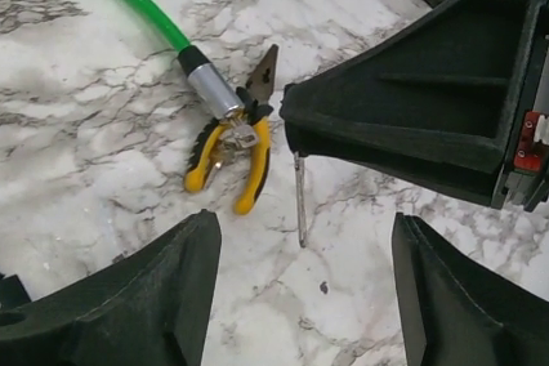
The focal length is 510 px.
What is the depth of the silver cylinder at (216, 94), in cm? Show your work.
True span ~ 4.0 cm
Endpoints: (196, 68), (231, 113)
Span in pixels = sqrt((231 - 196)**2 + (113 - 68)**2) = 57 px
Depth = focal length * true span / span in pixels = 510 * 4.0 / 57 = 35.8 cm
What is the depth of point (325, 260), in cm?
39.3
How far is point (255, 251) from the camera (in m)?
0.356
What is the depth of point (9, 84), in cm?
29.1
